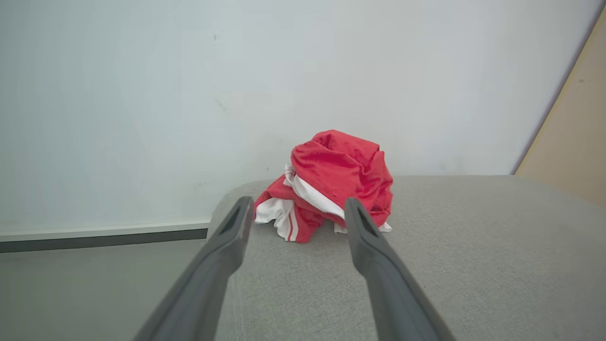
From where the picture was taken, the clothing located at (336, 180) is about 26.2 cm away.
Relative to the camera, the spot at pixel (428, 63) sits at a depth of 70.2 cm.
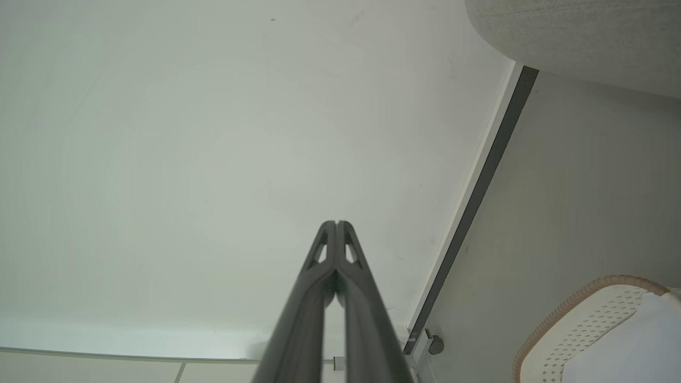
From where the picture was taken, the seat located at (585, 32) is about 18.0 cm away.
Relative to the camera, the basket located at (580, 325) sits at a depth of 36.3 cm.
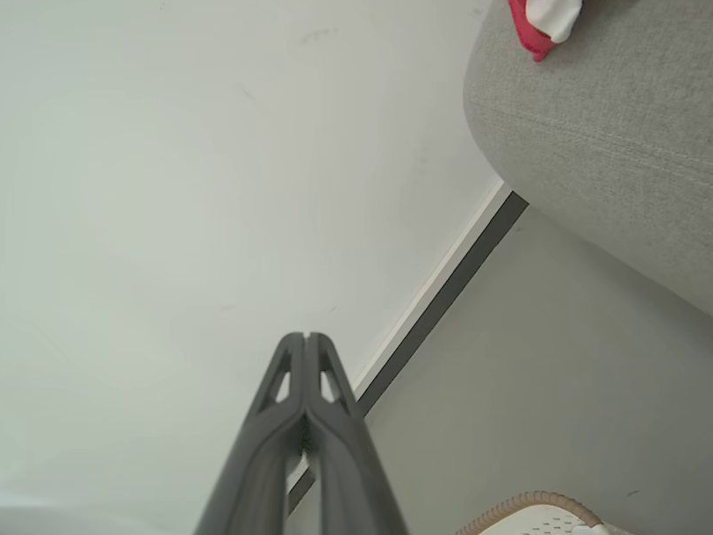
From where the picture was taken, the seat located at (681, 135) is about 20.5 cm away.
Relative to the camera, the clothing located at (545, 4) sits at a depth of 24.5 cm.
